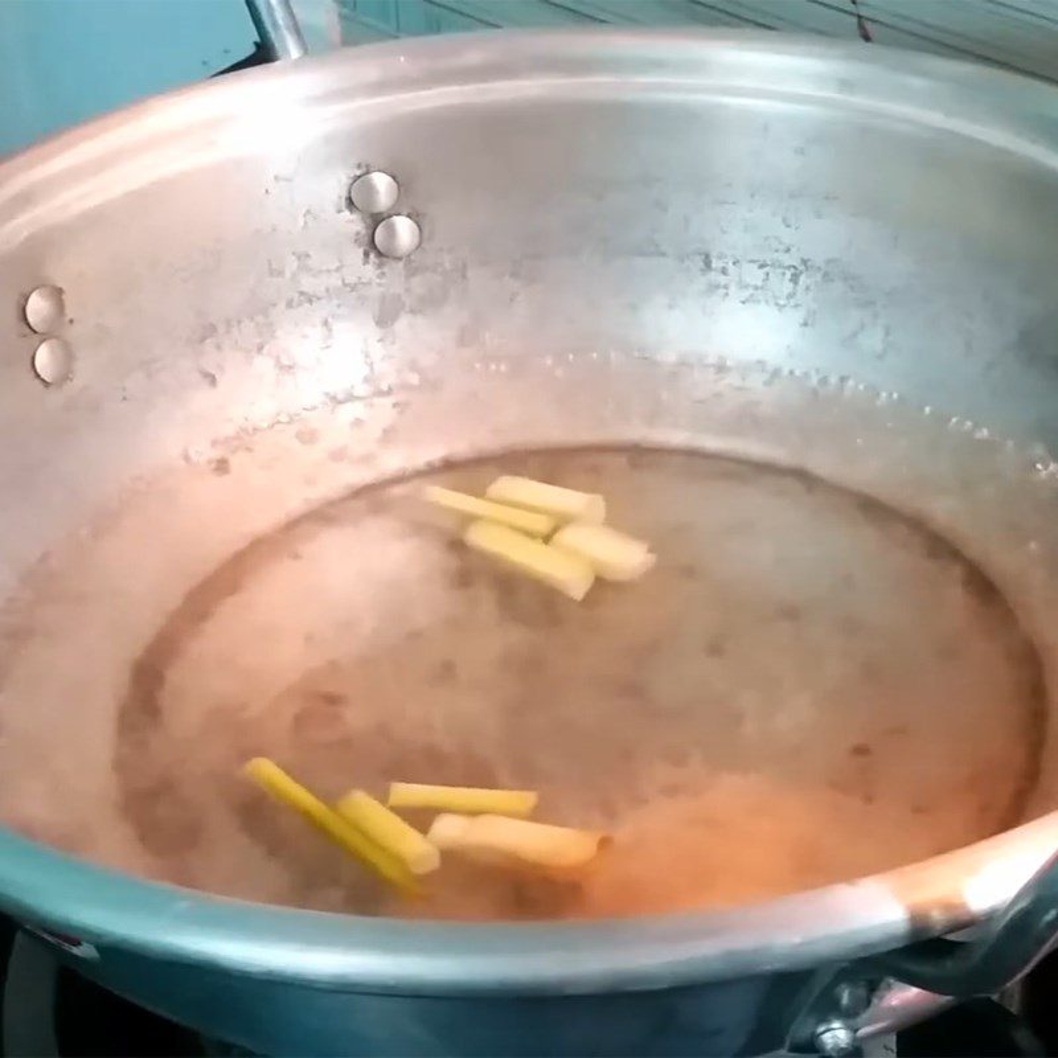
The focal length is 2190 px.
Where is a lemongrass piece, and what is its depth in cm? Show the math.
Location: (516, 841)
Opposite edges: (430, 831), (598, 851)
Apparent size = sqrt((598 - 430)^2 + (851 - 831)^2) = 169 px
Physical size ≈ 5.8 cm
Depth = focal length * physical size / apparent size = 2190 * 5.8 / 169 = 75.2 cm
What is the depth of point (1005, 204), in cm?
85.5
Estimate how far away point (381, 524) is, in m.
0.915
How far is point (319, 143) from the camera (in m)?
0.898
